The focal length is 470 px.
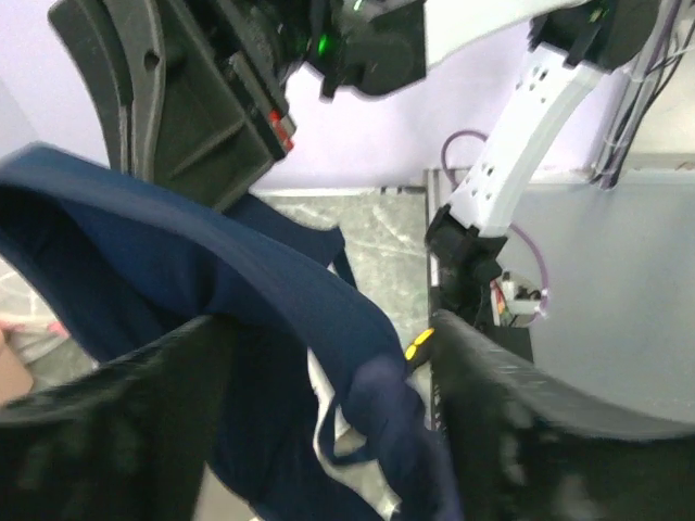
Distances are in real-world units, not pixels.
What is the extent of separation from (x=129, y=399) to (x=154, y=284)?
0.190 feet

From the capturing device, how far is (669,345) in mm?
577

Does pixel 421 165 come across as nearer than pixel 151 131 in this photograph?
No

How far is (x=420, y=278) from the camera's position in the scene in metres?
0.69

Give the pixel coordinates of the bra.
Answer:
(217, 282)

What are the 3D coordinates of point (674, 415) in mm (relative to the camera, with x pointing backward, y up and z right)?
(-516, -173, 367)

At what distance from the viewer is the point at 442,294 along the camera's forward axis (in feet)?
2.07

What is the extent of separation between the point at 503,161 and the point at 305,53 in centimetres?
27.3

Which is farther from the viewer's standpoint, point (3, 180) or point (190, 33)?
point (190, 33)

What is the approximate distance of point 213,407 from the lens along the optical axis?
12.7cm

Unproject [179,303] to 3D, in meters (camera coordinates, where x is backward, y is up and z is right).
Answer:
(-0.137, -0.013, -0.049)

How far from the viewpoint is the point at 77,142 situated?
0.87m

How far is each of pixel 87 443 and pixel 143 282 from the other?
0.07m

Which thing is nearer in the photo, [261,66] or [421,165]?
[261,66]

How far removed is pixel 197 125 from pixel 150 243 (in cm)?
9.5

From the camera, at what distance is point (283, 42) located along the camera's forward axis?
26.4 cm

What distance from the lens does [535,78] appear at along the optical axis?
0.45 m

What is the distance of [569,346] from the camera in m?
0.59
